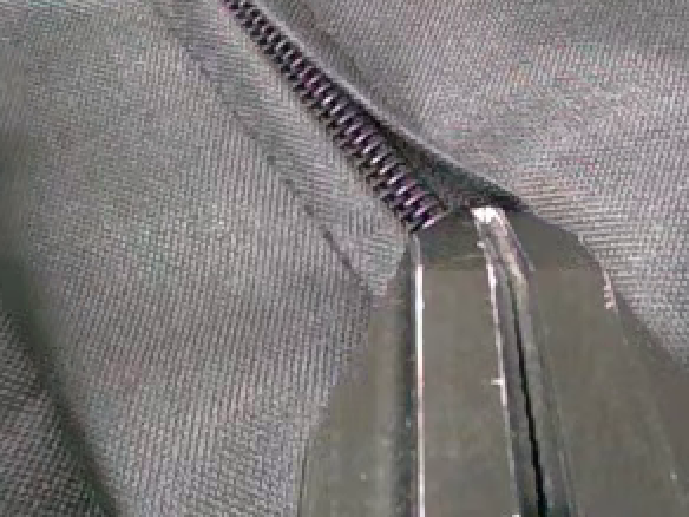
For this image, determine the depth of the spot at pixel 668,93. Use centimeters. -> 10.0
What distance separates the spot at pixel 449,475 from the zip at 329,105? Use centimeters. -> 5.7
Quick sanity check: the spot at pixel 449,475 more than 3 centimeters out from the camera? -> Yes
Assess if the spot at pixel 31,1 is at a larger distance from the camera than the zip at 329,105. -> Yes
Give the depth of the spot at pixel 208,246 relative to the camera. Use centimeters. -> 10.8
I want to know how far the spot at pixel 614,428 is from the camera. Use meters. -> 0.065
